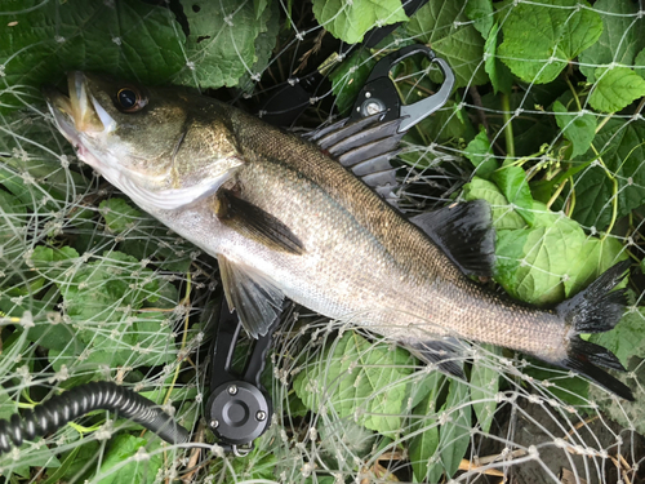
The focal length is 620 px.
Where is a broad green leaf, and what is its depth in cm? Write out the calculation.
Location: (359, 382)
Opposite edges: (298, 373), (409, 391)
Size in pixels = sqrt((409 - 298)^2 + (391 - 373)^2) = 112 px
True size ≈ 7.0 cm
Depth = focal length * true size / size in pixels = 620 * 7.0 / 112 = 38.8 cm
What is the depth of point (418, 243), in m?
0.370
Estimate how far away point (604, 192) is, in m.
0.409
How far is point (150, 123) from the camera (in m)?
0.318
